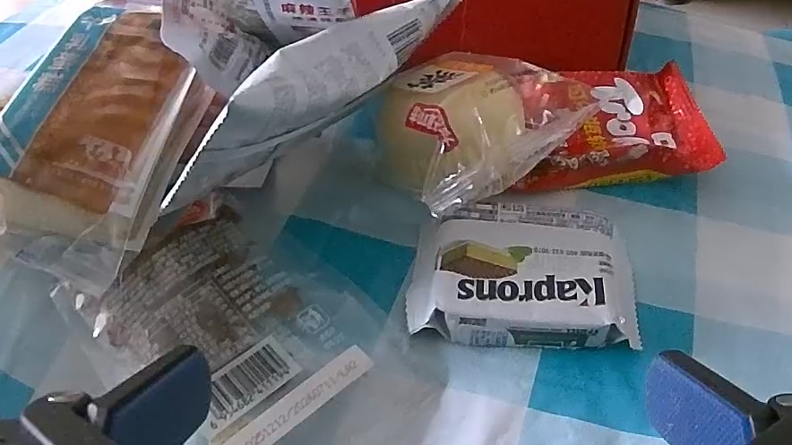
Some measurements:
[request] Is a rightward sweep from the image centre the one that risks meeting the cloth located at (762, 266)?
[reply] yes
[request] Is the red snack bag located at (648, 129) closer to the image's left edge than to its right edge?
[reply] no
